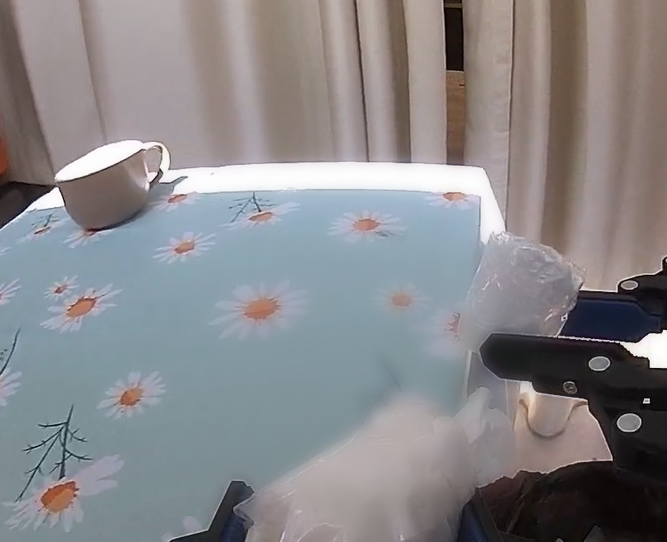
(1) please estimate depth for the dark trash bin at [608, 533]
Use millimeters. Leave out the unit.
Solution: 502
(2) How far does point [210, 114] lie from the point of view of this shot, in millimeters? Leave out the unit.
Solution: 930
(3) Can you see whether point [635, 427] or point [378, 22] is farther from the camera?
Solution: point [378, 22]
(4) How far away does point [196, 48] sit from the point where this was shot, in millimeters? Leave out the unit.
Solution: 867
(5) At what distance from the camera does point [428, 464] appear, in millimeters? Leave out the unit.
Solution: 99
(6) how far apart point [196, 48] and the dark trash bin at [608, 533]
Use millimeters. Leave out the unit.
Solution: 1016
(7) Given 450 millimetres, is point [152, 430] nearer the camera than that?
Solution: Yes.
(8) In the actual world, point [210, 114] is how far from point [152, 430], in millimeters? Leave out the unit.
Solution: 797
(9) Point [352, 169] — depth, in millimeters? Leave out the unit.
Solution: 547
